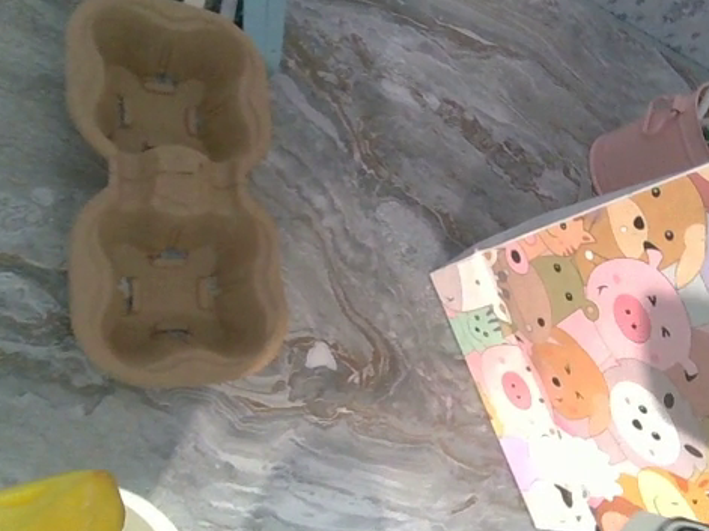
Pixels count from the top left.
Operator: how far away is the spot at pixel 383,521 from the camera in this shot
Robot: The depth is 371 mm.
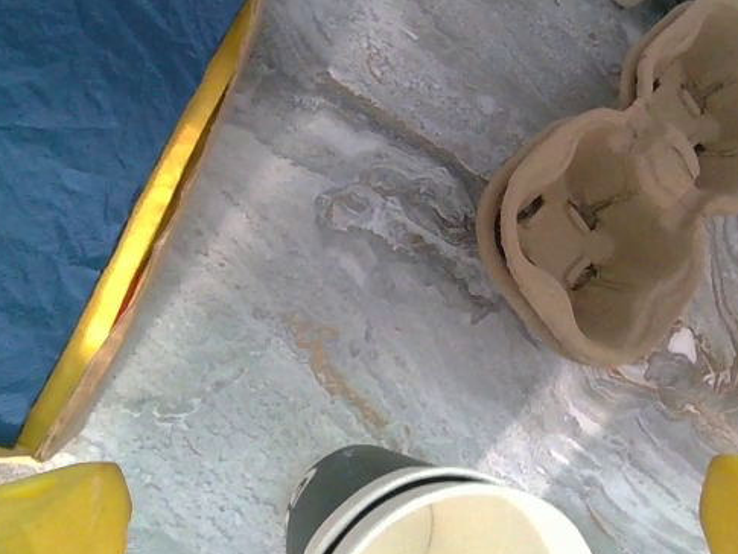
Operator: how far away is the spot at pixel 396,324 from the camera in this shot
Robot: The depth is 292 mm.
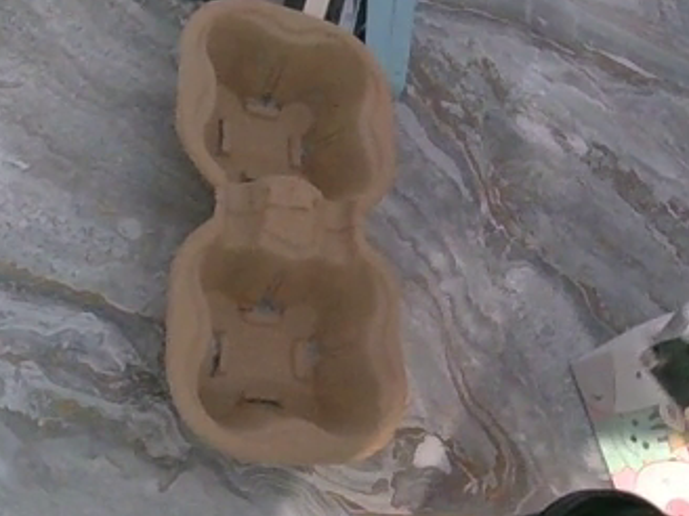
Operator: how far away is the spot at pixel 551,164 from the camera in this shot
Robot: The depth is 508 mm.
